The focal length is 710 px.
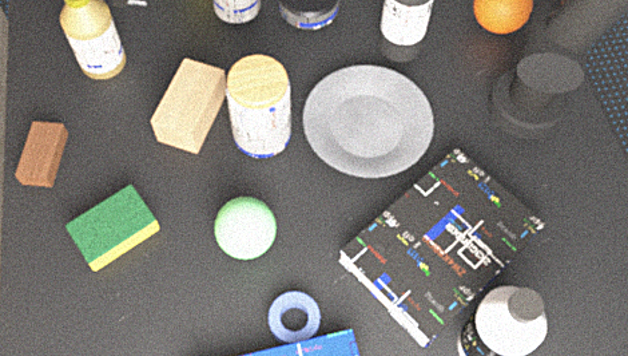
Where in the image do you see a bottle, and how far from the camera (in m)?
(503, 329), 0.672 m

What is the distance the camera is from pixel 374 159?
88.4cm

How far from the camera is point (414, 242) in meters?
0.811

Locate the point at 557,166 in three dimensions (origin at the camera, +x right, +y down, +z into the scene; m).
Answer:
(0.306, -0.015, 0.892)

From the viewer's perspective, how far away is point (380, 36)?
950 millimetres

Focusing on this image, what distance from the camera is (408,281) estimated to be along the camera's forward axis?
0.791m

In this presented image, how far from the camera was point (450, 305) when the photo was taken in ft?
2.561

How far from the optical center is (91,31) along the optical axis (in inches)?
33.50

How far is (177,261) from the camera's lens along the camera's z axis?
0.828 metres

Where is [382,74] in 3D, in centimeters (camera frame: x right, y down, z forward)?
(9.1, -13.7, 92.9)

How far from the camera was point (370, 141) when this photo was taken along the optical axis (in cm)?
89.9

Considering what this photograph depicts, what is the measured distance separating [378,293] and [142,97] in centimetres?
40.1

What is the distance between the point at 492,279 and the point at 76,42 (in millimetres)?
574
